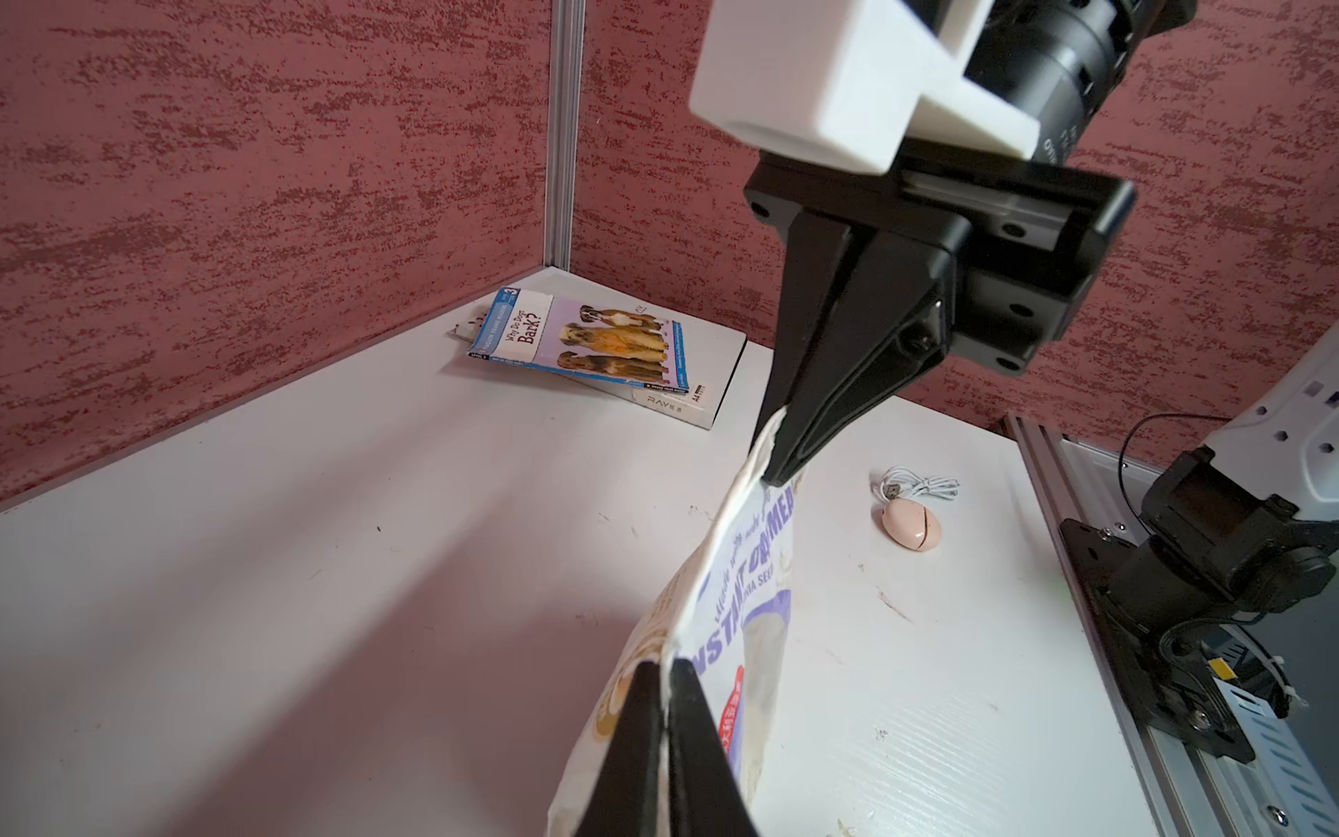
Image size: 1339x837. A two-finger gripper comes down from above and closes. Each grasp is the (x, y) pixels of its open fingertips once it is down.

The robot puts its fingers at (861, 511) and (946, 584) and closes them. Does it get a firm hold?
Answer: No

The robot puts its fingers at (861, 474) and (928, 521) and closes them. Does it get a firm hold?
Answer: No

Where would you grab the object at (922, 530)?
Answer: [[872, 506], [946, 557]]

